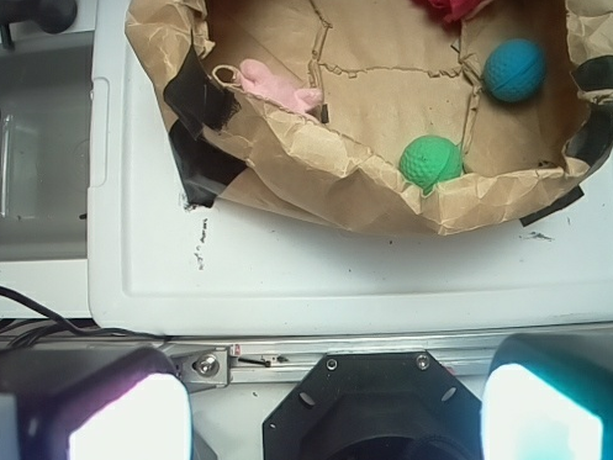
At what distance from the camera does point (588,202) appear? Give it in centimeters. Around 28.7 cm
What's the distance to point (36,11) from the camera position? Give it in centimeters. Around 29.7 cm
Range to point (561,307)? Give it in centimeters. Around 28.1 cm
